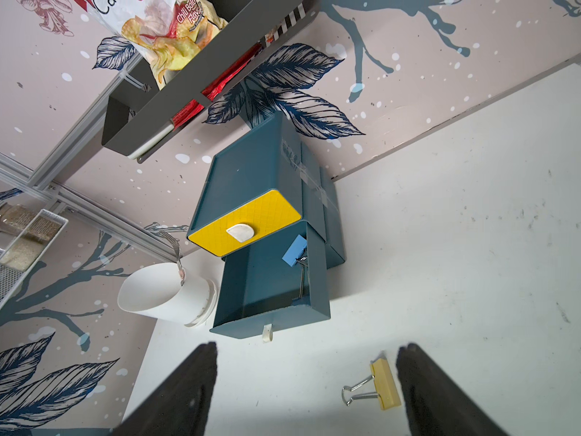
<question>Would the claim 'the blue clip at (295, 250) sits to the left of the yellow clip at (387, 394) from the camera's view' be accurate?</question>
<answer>Yes</answer>
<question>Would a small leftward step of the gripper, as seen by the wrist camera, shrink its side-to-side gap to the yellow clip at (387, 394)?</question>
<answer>No</answer>
